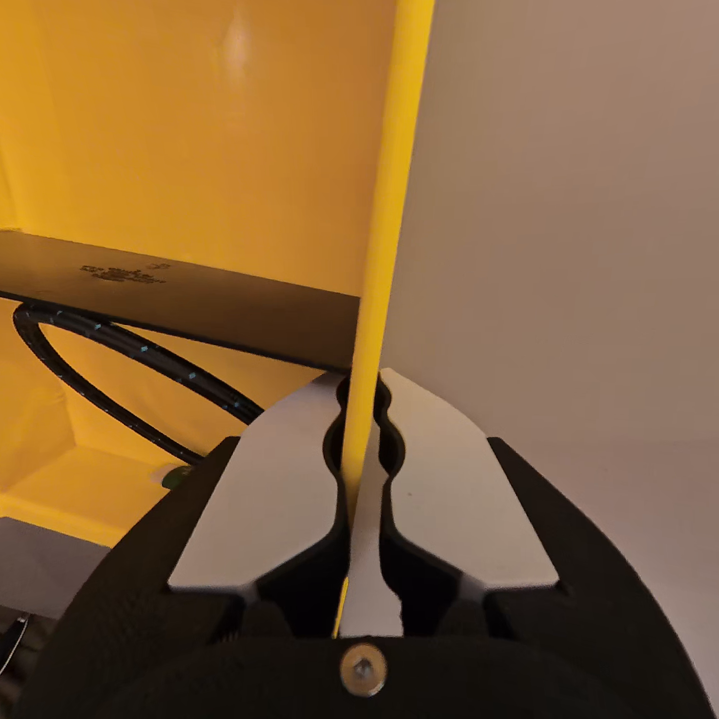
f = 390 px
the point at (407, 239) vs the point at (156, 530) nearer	The point at (156, 530).
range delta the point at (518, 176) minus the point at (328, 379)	29 mm.
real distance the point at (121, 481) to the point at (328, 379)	176 mm.
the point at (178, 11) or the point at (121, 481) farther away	The point at (121, 481).
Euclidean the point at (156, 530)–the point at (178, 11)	179 mm.
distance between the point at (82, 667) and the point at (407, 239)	157 mm.
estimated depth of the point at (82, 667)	51 mm.
